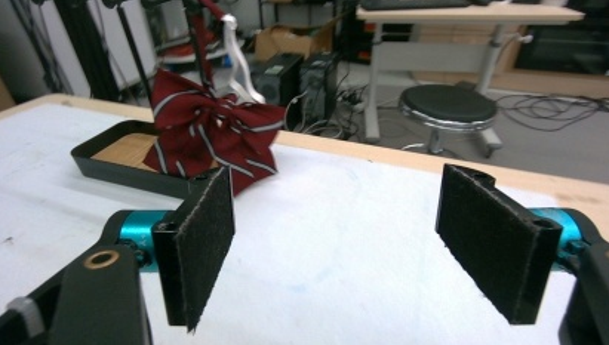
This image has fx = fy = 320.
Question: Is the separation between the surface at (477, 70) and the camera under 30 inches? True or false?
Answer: False

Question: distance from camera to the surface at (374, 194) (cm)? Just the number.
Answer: 33.9

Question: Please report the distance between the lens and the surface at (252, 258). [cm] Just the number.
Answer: 27.5

